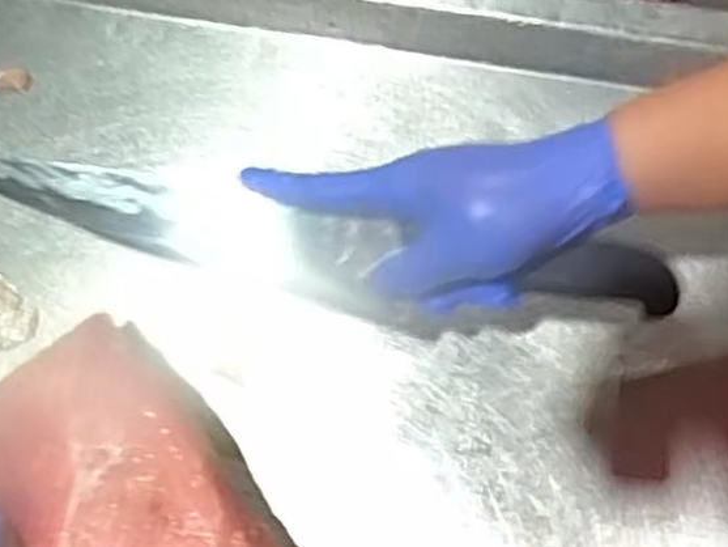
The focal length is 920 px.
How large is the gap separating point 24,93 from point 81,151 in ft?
0.186

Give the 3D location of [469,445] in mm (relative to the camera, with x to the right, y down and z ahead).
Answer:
(59, 96, 513)

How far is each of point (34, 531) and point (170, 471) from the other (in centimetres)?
7.3

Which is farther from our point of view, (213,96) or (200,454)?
(213,96)

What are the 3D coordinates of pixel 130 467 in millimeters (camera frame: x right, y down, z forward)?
(-116, 97, 457)

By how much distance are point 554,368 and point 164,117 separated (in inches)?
11.11

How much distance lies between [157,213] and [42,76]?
0.187 metres

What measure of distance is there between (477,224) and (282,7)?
0.237m

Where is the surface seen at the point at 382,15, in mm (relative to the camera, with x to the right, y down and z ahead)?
(11, -159, 563)

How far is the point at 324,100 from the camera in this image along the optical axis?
1.875 ft

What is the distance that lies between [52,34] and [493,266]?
34.7 centimetres

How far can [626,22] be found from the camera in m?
0.548

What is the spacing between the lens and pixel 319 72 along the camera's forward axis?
1.886 feet

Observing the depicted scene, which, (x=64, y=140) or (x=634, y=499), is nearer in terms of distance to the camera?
(x=634, y=499)

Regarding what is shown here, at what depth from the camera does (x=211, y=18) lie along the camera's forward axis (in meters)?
0.580

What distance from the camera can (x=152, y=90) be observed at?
574 millimetres

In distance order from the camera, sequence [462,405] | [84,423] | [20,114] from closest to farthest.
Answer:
[84,423] < [462,405] < [20,114]

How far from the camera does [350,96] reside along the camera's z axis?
22.46 inches

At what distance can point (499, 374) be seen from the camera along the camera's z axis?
523mm

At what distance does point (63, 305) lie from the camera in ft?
1.799

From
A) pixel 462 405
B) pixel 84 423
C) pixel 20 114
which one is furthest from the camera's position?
pixel 20 114

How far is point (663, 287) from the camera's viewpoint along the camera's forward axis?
438 millimetres

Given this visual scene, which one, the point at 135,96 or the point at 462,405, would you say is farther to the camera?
the point at 135,96
